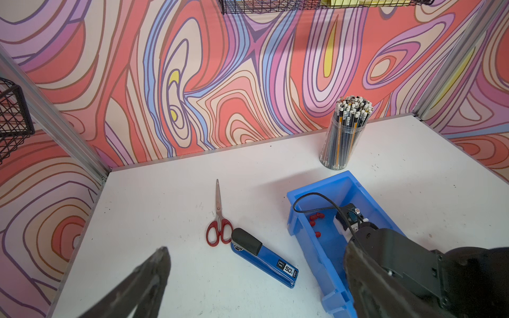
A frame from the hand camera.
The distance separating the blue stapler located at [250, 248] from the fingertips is 28 cm.
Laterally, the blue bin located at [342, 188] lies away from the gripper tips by 20 cm right.
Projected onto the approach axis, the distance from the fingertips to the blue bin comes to 27 cm.
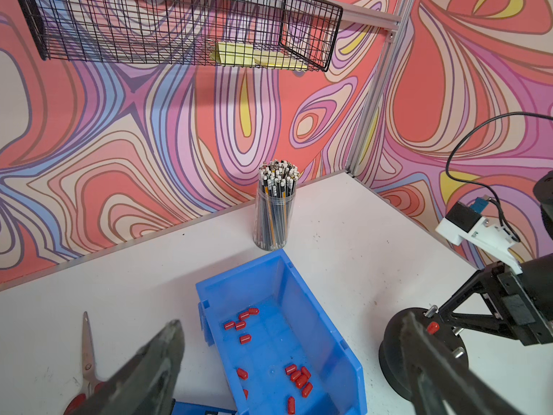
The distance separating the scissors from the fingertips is 44 cm.
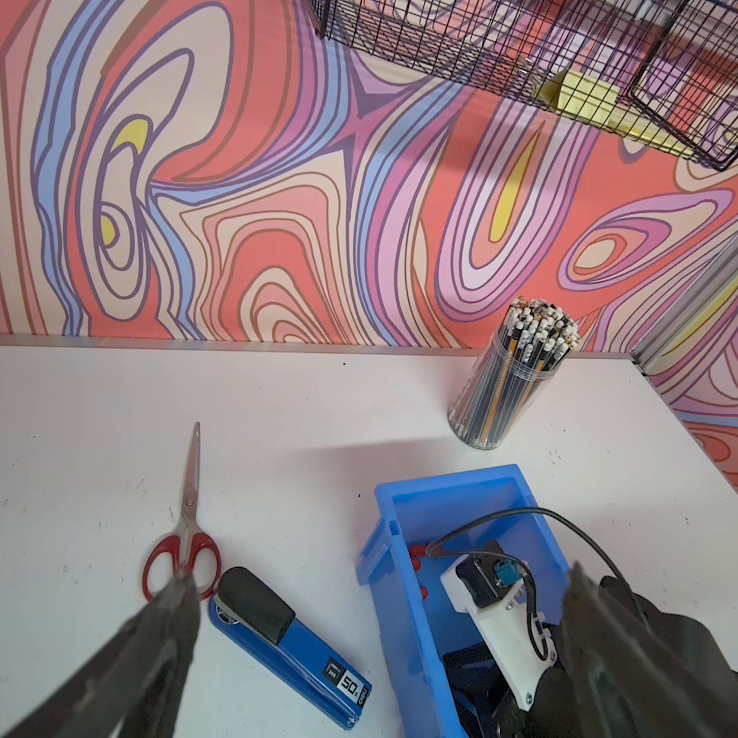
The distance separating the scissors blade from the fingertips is 41 cm.
